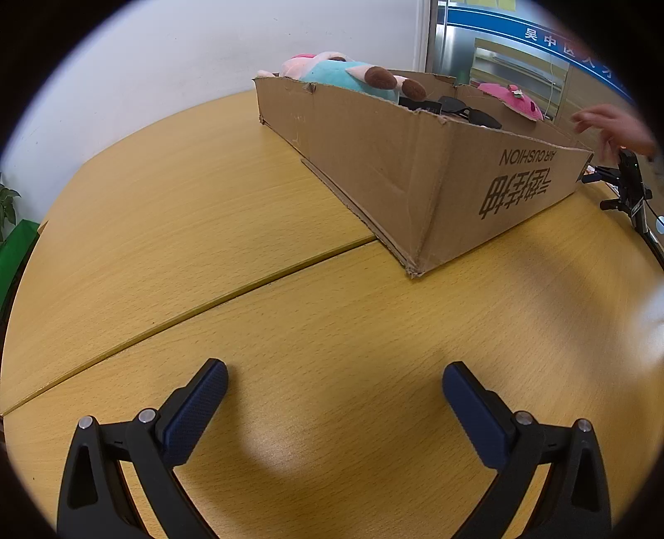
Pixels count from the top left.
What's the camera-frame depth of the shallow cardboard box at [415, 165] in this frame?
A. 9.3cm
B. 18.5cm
A
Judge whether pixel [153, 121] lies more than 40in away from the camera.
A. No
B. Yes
A
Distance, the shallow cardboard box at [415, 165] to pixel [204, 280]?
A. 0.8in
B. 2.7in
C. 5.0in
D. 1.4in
C
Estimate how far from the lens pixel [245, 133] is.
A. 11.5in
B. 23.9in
A
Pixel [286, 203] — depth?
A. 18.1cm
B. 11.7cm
A
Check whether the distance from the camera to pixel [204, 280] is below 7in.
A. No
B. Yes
B
